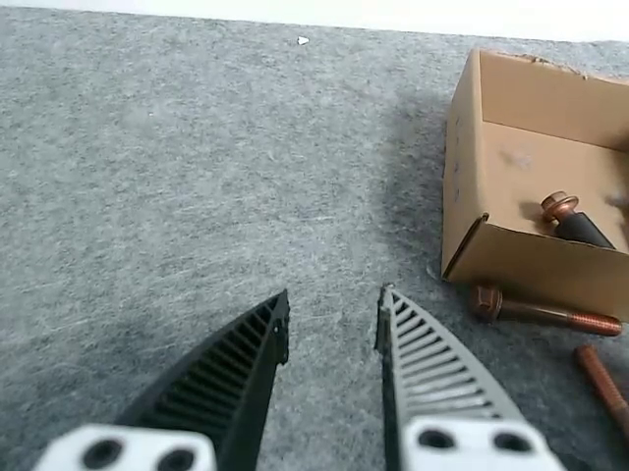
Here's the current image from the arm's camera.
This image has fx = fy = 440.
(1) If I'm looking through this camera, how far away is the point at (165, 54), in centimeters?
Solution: 33.7 cm
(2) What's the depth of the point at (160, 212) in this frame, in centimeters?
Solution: 23.7 cm
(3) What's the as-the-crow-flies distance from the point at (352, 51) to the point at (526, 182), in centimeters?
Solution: 18.2 cm
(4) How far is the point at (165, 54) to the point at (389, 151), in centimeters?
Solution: 18.8 cm
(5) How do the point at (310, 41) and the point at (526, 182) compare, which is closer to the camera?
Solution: The point at (526, 182)
